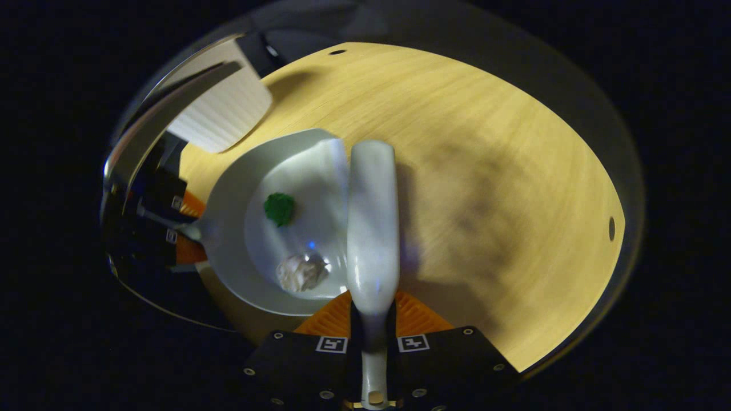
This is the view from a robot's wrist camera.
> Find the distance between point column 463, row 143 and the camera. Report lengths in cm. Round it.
17 centimeters
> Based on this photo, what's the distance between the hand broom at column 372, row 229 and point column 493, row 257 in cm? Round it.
13 centimeters
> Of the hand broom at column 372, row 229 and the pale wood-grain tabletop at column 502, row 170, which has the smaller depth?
The hand broom
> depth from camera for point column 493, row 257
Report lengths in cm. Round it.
14 centimeters
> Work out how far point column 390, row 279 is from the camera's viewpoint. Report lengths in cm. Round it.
10 centimeters
